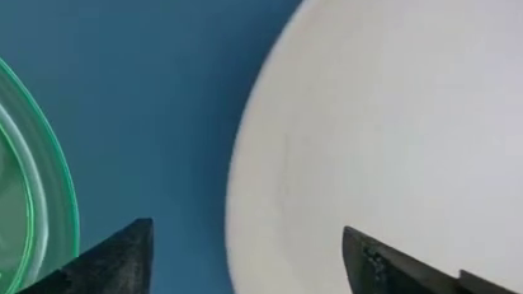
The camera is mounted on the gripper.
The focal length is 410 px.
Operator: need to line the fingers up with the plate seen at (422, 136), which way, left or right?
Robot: Right, I think.
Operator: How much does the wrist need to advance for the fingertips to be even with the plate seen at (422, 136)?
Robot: 5.1 centimeters along the approach axis.
